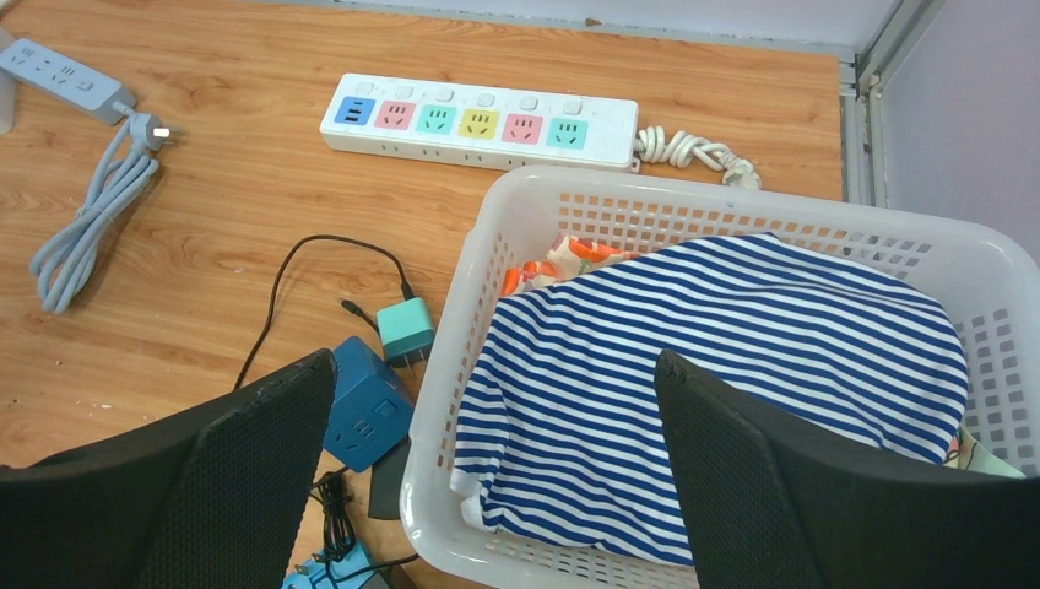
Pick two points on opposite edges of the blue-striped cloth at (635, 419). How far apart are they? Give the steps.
Real size ≈ 32.6 cm
Edge pixels: (451, 476), (949, 322)
Size in the image = √((949 - 451)² + (476 - 322)²) = 521 px
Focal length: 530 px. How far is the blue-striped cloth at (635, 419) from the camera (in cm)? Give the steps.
Depth = focal length · real size / size in the image = 530 · 32.6 / 521 = 33.2 cm
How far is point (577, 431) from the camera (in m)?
0.359
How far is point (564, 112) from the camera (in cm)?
49.3
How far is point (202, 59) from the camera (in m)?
0.609
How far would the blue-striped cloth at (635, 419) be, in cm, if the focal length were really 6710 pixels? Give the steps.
Depth = focal length · real size / size in the image = 6710 · 32.6 / 521 = 419.9 cm
